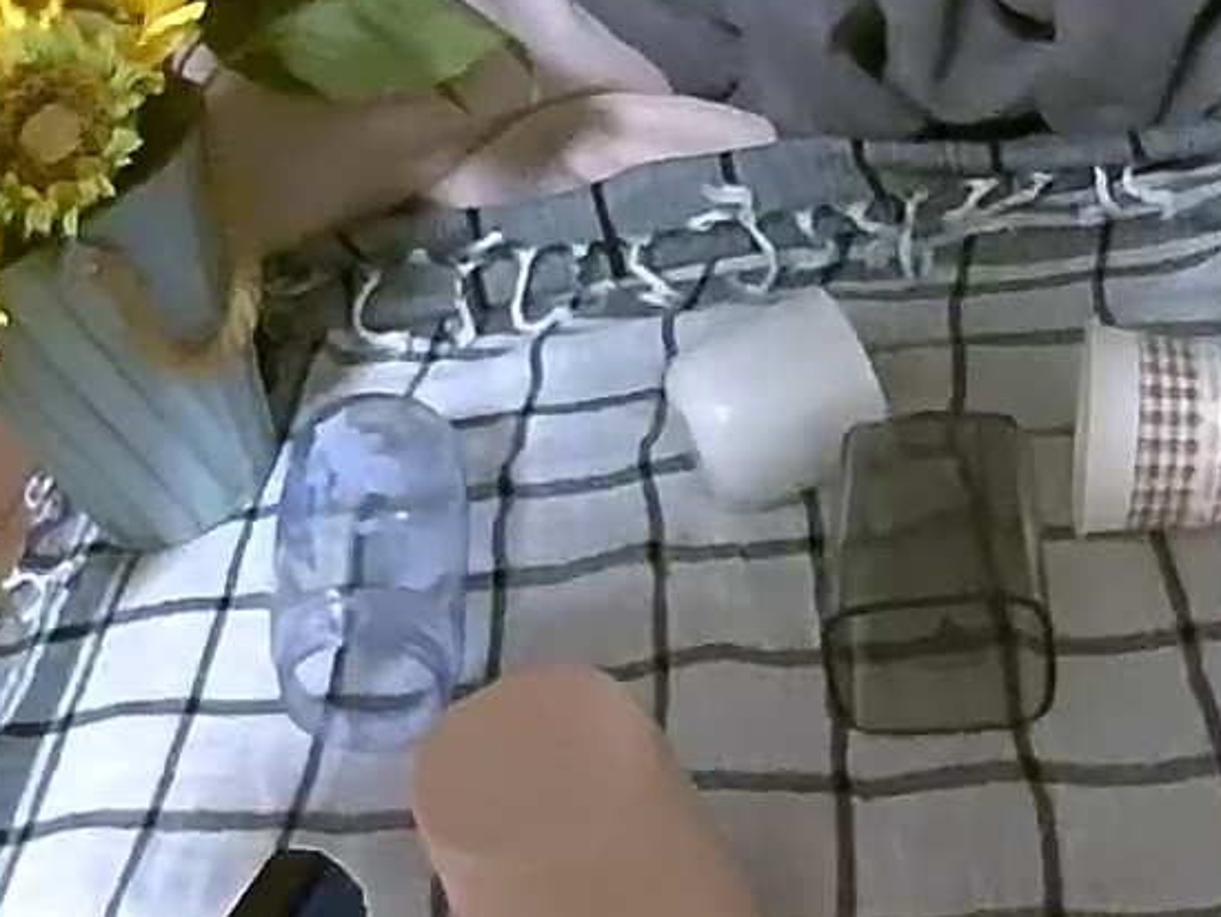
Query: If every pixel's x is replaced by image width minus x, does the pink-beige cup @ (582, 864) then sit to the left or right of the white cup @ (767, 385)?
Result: right
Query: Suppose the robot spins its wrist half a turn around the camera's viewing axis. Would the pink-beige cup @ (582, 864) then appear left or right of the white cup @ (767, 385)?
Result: right
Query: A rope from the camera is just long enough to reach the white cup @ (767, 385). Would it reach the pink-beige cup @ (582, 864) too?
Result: yes
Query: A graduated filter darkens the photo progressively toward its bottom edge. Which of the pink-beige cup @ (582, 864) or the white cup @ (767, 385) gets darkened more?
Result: the pink-beige cup
